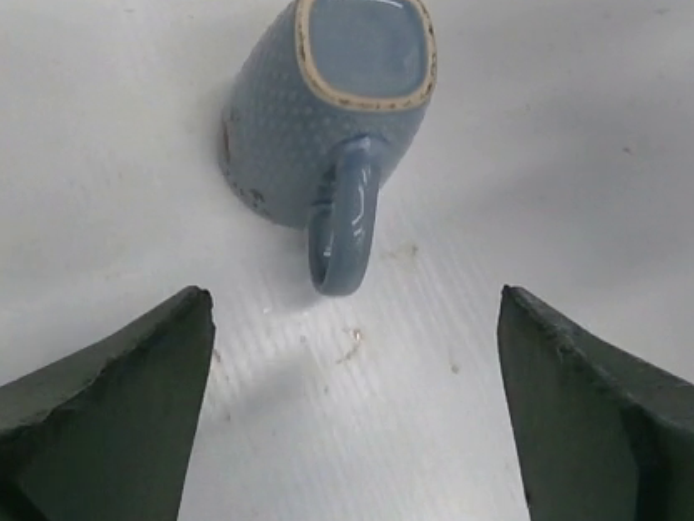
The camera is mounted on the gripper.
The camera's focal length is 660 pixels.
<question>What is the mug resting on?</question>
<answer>The mug is on a whitish flat surface.</answer>
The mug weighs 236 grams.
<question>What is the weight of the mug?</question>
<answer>236 grams</answer>
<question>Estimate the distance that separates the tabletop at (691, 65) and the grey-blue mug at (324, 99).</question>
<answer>9.8 in.</answer>
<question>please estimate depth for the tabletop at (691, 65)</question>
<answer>13.1 in.</answer>
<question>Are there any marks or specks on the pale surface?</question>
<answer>Yes, a few.</answer>
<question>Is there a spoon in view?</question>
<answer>No, there is no spoon in view.</answer>
